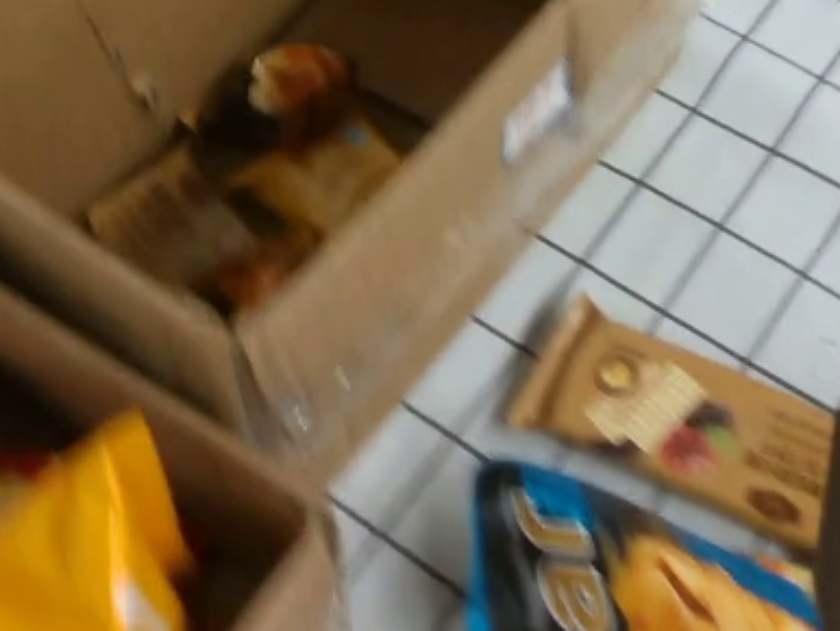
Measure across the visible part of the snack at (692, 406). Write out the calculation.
Physical span ≈ 5.3 cm
Edges: (661, 480), (711, 364)
Apparent span = √((711 − 661)² + (480 − 364)²) = 126 px
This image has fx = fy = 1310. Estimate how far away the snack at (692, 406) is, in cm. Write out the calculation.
Depth = focal length × physical span ÷ apparent span = 1310 × 5.3 ÷ 126 = 55.1 cm
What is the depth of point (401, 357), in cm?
49.7
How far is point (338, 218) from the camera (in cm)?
58.5
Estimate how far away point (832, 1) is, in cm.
66.4
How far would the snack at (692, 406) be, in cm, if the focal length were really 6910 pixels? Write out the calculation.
Depth = focal length × physical span ÷ apparent span = 6910 × 5.3 ÷ 126 = 290.7 cm
